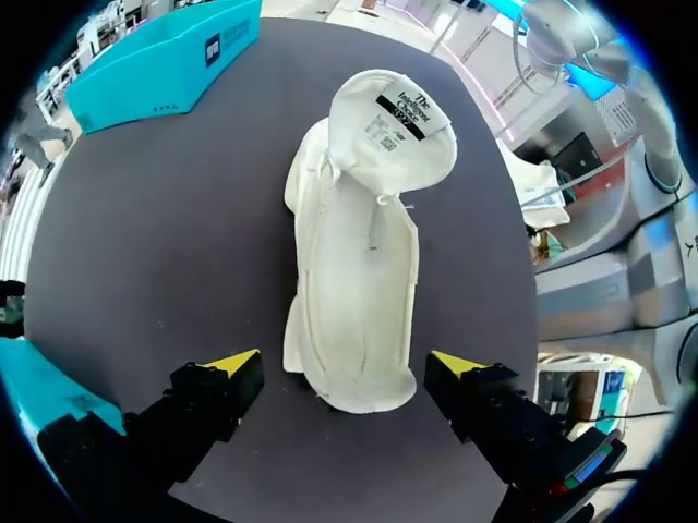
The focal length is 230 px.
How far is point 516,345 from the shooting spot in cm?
28.8

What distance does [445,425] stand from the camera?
0.735 feet

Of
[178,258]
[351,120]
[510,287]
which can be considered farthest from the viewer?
[510,287]

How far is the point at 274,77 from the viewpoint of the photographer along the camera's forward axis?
0.290m

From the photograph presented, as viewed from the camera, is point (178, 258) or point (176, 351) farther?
point (178, 258)

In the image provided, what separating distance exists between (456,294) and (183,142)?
0.417 m

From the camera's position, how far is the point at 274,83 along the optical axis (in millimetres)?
285

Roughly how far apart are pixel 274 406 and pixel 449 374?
0.178 m

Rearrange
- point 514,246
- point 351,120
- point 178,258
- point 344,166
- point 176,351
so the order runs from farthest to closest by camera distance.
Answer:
point 514,246 → point 178,258 → point 176,351 → point 344,166 → point 351,120

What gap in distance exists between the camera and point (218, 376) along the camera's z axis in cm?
6.5

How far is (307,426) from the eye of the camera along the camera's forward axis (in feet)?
0.613

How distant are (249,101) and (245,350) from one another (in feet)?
1.121

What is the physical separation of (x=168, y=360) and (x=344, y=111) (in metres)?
0.255

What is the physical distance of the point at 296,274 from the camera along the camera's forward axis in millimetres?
223

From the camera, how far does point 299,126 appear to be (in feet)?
0.890

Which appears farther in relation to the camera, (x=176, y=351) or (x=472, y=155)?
(x=472, y=155)

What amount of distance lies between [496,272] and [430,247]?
0.137 meters

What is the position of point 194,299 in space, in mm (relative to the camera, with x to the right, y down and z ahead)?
(-148, 31, 188)

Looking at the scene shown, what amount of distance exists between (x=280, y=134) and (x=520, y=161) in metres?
1.471

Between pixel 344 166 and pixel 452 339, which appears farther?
pixel 452 339

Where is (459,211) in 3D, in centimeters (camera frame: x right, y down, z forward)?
(17.0, -8.3, 31.2)

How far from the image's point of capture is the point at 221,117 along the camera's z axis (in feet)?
0.796

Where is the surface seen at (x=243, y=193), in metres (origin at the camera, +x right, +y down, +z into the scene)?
(-0.113, -0.081, 0.227)
